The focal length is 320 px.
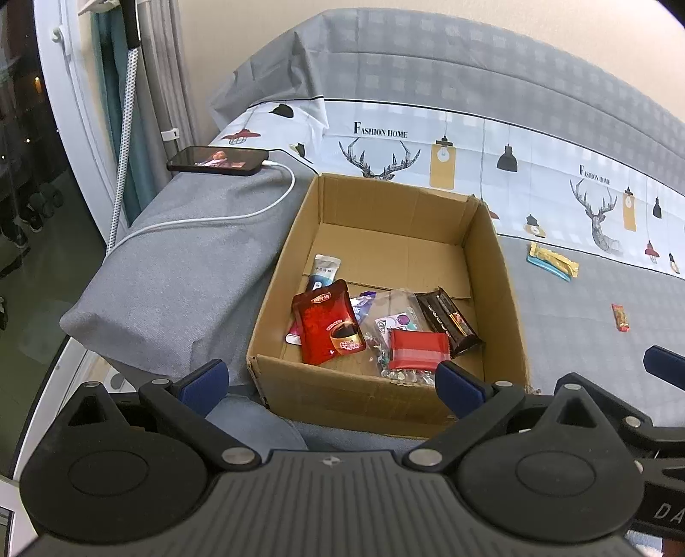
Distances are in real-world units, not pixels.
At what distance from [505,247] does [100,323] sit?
0.698 meters

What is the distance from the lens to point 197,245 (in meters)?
0.338

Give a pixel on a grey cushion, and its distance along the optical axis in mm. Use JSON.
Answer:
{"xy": [171, 274], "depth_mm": 306}

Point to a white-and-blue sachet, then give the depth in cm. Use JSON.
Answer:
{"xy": [324, 272], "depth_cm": 47.6}

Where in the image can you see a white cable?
(240, 217)

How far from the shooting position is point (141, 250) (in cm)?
31.2

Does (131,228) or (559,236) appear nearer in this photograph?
(131,228)

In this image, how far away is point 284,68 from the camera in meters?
0.633

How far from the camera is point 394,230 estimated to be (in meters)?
0.554

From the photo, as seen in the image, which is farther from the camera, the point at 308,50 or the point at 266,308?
the point at 308,50

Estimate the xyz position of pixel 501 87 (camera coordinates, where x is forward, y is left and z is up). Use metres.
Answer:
(0.580, -0.404, 0.479)

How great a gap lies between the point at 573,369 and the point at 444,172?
518mm

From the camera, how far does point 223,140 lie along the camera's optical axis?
0.520m

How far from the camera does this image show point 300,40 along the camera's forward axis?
0.574 metres

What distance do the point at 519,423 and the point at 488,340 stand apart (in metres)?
0.334

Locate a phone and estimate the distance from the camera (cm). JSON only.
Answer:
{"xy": [218, 161], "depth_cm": 44.2}

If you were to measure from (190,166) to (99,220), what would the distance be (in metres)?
0.763

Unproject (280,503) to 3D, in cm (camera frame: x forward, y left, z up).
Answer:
(4.6, 0.9, -3.8)

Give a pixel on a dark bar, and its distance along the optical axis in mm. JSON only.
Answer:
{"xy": [450, 321], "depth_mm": 416}

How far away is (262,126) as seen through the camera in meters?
0.560

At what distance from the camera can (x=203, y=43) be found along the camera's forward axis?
0.731 meters

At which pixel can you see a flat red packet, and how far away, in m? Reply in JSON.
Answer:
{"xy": [418, 349], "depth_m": 0.374}
